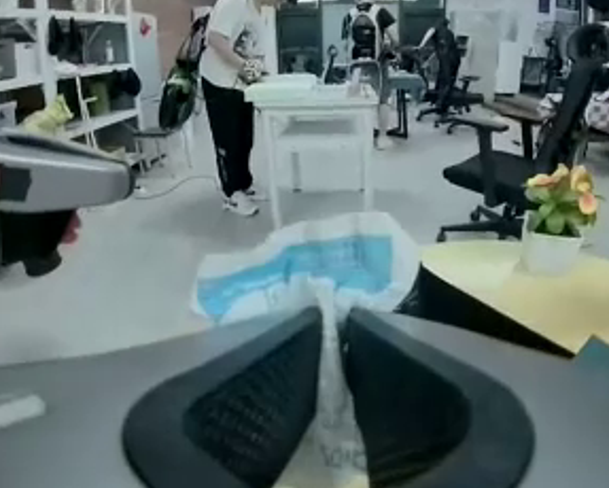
Camera distance of the point at column 138, row 342? No need to be exact. Answer: The point at column 138, row 342 lies at roughly 1.3 m from the camera.
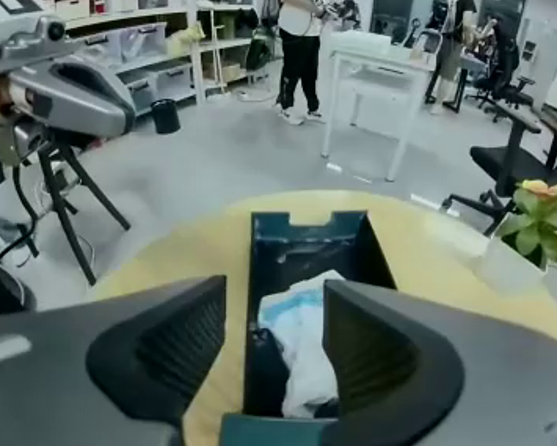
Camera distance of the open box near column 303, row 237? No need to be exact. Answer: The open box near column 303, row 237 lies at roughly 0.3 m from the camera.
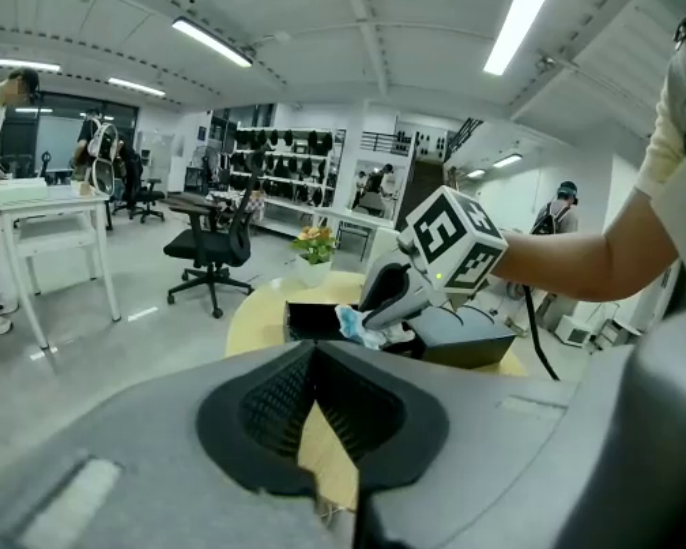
Camera distance of the packet near column 355, row 326? No need to be exact. Answer: The packet near column 355, row 326 lies at roughly 0.3 m from the camera.
